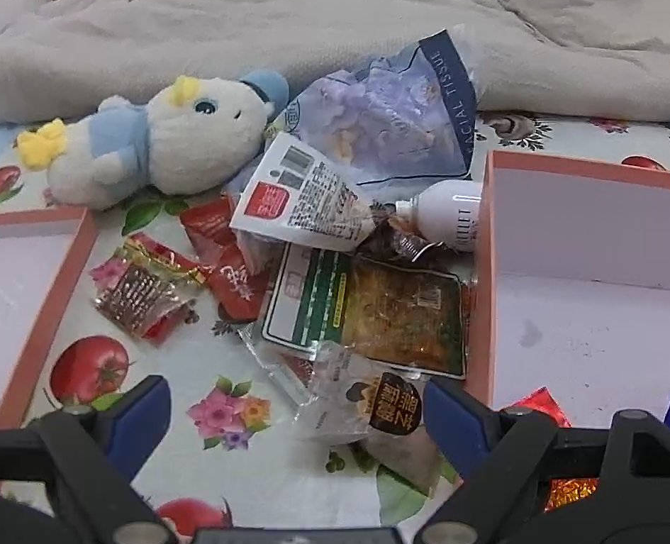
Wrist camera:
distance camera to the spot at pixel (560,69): 0.551 m
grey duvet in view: yes
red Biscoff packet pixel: no red Biscoff packet in view
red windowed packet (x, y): (147,296)
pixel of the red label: (266,200)
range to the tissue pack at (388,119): 0.450 m
